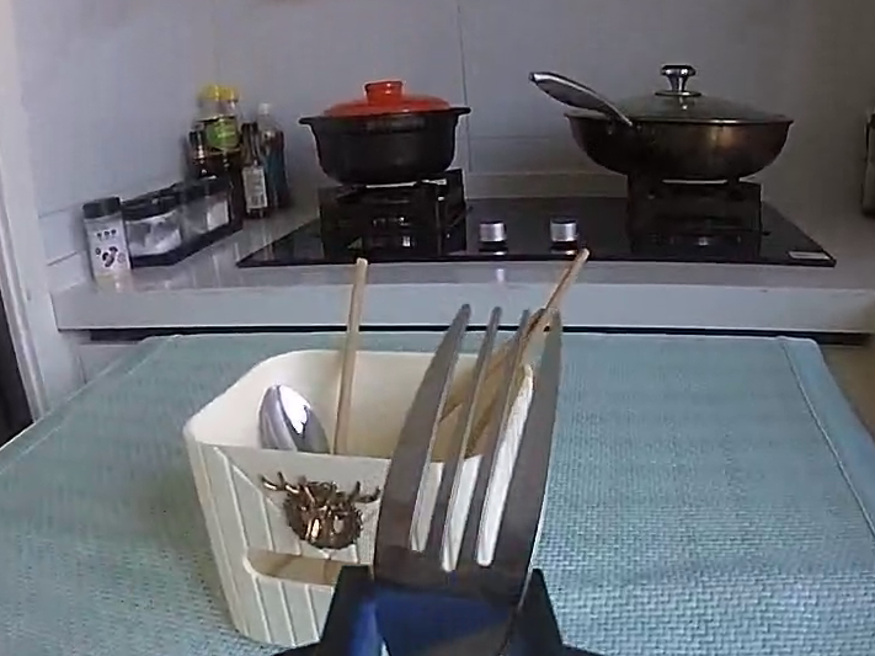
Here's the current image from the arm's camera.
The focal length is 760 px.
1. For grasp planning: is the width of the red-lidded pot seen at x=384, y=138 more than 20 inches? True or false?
False
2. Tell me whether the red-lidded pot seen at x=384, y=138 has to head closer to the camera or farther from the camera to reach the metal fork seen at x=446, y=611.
closer
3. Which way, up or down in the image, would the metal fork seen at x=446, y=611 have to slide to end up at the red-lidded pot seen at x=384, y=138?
up
